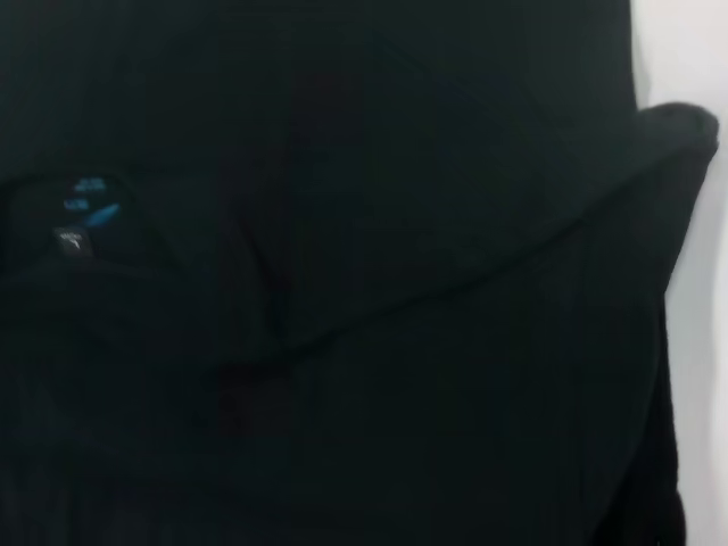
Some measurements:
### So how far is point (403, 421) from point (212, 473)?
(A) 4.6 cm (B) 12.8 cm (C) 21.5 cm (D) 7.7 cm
(D) 7.7 cm

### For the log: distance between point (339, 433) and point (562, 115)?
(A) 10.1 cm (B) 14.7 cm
(B) 14.7 cm

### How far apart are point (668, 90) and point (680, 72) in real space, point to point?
0.8 cm

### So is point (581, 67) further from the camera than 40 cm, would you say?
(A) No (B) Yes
(A) No

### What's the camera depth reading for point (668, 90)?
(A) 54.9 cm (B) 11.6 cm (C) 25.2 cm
(C) 25.2 cm

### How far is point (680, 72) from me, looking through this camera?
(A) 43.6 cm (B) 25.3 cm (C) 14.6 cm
(B) 25.3 cm

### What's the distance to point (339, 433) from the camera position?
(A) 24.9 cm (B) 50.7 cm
(A) 24.9 cm

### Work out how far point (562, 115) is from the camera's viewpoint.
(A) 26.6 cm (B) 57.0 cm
(A) 26.6 cm

